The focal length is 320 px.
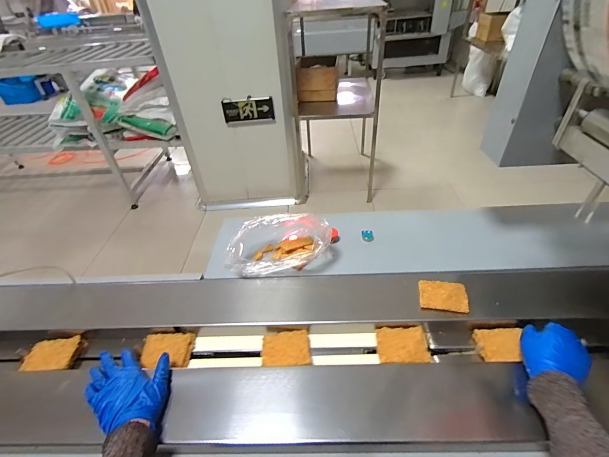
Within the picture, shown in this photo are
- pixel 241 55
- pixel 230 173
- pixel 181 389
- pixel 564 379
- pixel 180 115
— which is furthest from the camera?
pixel 230 173

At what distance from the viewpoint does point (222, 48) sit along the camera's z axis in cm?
174.8

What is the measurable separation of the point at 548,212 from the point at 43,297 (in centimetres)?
135.8

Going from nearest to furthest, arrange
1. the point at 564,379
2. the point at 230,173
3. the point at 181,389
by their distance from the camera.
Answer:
the point at 564,379 < the point at 181,389 < the point at 230,173

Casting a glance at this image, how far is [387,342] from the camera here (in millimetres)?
598

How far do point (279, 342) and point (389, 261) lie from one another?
0.357m

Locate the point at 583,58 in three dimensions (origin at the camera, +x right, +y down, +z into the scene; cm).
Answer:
(31.5, -19.2, 35.8)

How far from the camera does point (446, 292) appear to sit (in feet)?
2.128

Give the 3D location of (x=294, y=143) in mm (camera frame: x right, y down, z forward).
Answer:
(-67, -559, 2075)

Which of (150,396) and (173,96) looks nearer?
(150,396)

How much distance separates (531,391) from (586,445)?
0.117m

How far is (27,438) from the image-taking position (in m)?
0.525

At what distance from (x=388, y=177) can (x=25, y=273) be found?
85.97 inches

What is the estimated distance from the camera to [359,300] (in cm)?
68.4

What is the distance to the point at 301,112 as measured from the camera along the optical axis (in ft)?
7.042

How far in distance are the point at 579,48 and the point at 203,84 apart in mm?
1834

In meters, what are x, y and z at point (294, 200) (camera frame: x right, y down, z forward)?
(-0.072, -0.209, 2.347)

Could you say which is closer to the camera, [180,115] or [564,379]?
[564,379]

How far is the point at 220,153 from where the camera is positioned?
6.855ft

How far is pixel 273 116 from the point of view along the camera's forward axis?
1.945 meters

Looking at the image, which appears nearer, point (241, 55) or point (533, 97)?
point (533, 97)

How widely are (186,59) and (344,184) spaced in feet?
4.141

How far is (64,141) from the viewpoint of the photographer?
6.865 ft
